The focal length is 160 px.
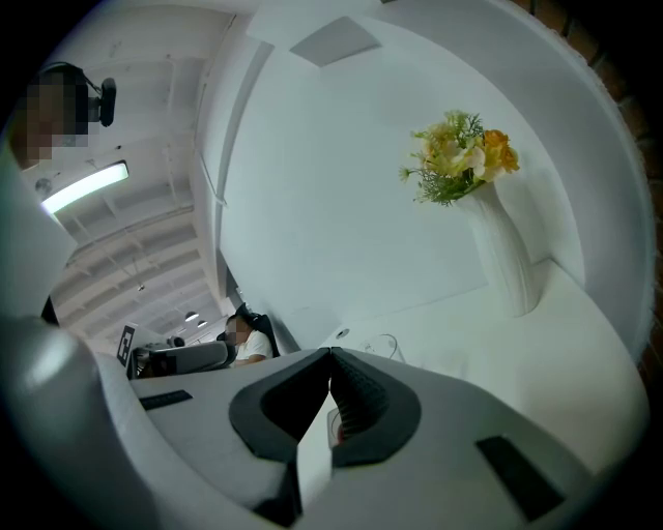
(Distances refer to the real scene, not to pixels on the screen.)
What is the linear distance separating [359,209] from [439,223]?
0.775 feet

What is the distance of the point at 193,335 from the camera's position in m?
4.135

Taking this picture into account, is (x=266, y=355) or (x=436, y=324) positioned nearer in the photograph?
(x=436, y=324)

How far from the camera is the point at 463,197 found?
191 millimetres

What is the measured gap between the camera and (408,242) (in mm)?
414

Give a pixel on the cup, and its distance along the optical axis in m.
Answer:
(390, 345), 0.220 m

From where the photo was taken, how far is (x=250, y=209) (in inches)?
36.42

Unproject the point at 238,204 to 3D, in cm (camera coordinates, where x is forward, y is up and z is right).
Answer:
(101.6, 46.1, -68.8)

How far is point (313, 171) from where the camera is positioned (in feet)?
1.719

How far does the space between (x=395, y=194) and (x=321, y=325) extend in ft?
2.540

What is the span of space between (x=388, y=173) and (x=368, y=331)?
511mm

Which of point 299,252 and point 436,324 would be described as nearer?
point 436,324

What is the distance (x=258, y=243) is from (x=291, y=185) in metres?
0.545

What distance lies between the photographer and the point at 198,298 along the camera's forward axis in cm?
420.1

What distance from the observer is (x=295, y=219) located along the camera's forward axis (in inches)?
26.92

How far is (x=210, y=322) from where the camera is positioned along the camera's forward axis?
4.535 meters

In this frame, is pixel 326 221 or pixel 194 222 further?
pixel 194 222

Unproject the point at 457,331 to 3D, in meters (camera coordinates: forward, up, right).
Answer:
(0.275, -0.144, 0.276)
